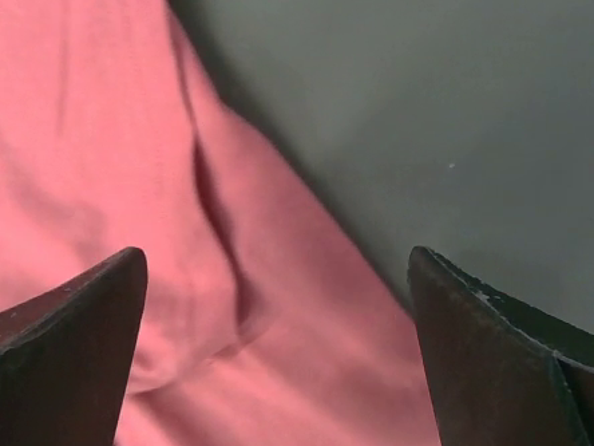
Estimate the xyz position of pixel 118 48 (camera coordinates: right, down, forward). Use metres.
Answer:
(-0.062, -0.060, 0.176)

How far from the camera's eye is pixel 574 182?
0.498 ft

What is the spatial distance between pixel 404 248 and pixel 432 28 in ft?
0.225

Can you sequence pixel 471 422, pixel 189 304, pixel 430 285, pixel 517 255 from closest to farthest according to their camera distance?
pixel 471 422 < pixel 430 285 < pixel 517 255 < pixel 189 304

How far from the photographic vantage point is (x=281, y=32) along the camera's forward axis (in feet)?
0.555

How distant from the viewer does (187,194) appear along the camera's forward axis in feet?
0.581

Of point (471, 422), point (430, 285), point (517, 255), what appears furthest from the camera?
point (517, 255)

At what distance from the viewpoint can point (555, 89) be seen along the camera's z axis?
149mm

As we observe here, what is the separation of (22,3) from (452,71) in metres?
0.155

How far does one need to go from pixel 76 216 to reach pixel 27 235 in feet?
0.084

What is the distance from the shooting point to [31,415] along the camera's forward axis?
8.3cm

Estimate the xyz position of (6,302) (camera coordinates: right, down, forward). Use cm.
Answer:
(-11.7, 3.2, 21.0)

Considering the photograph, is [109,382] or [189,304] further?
[189,304]

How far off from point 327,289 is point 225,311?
3.7 cm

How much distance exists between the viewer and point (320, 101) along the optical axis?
0.170m

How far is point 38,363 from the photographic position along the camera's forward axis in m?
0.084

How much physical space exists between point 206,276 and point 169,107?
2.31 inches

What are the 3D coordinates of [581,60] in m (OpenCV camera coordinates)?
(0.080, -0.046, 0.146)

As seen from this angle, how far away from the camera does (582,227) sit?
0.503ft

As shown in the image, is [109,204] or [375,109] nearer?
[375,109]

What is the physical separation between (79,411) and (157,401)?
3.89 inches

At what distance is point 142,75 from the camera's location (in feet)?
0.574
